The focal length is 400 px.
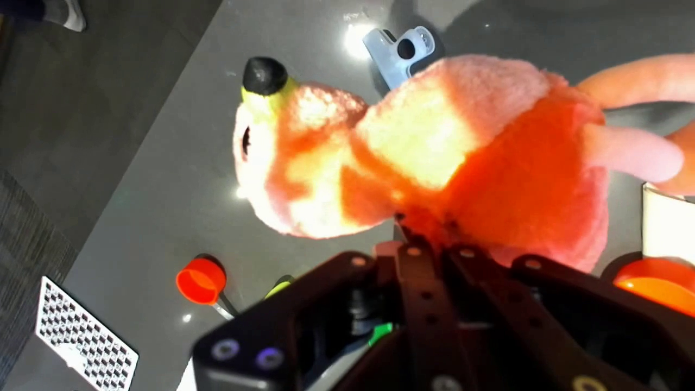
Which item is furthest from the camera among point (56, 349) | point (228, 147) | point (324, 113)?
point (56, 349)

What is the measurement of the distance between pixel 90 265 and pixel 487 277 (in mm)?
896

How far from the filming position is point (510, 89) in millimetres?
140

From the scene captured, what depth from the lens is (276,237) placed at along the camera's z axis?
61.8 cm

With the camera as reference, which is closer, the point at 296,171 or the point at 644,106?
the point at 296,171

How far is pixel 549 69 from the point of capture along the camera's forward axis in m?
0.43

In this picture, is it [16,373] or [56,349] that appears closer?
[56,349]

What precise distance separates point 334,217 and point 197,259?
57.8 cm

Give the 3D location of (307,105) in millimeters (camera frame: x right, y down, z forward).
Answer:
(-16, -35, 156)

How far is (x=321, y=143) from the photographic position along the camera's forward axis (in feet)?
0.52

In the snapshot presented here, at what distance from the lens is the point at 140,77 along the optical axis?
1.56 m

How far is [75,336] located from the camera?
2.813 ft

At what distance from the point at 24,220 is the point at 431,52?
243.1 centimetres

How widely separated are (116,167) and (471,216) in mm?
1921

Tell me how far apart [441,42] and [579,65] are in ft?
0.48

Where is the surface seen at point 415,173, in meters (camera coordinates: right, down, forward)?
(0.025, -0.008, 0.148)

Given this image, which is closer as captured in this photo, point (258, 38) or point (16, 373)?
point (258, 38)

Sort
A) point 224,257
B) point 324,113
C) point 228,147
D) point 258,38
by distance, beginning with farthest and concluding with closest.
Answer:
point 224,257 > point 228,147 > point 258,38 > point 324,113

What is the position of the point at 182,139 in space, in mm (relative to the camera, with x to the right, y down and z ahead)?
(-261, -89, 630)

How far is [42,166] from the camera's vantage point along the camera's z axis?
191.0cm

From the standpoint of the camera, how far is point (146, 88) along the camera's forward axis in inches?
61.62

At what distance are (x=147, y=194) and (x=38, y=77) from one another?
1567 mm

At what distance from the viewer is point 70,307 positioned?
834mm
